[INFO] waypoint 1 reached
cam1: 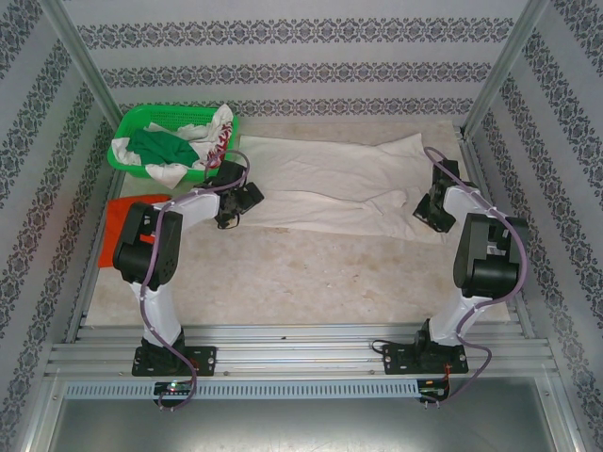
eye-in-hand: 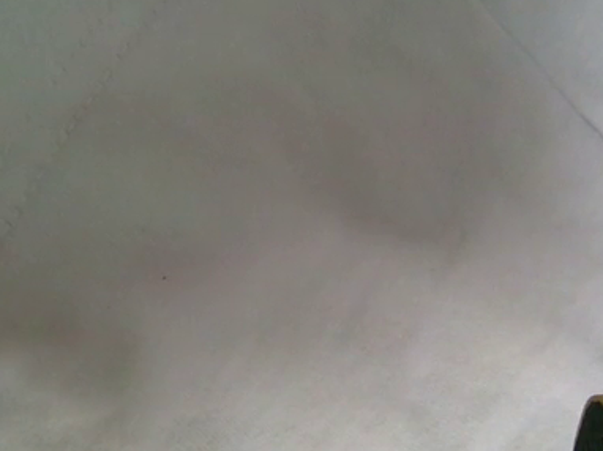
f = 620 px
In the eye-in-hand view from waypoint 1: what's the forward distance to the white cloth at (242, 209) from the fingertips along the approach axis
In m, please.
Around 0.026 metres forward.

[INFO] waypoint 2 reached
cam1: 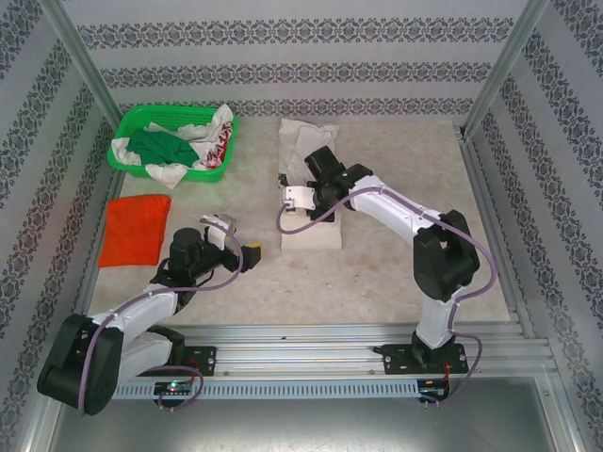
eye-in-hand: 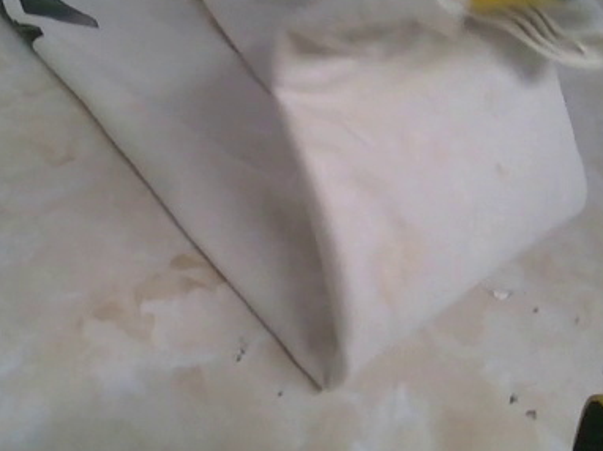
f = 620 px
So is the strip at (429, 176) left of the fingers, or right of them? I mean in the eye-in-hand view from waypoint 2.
From what I can see, right.

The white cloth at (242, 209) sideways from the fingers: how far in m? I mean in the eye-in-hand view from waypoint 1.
It comes to 0.004 metres left.

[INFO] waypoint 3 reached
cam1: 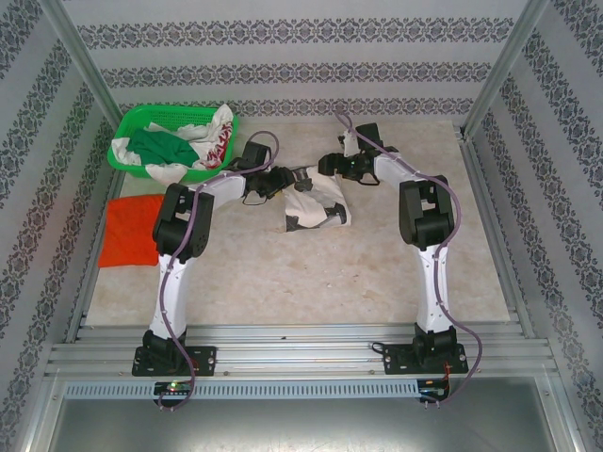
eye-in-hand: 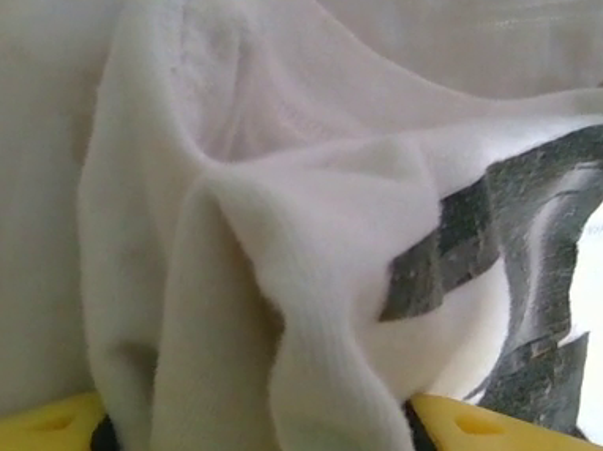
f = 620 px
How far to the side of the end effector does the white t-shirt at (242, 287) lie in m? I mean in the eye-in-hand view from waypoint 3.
Estimate: 0.003 metres left.

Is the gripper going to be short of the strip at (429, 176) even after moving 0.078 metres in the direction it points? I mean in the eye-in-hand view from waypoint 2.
Yes

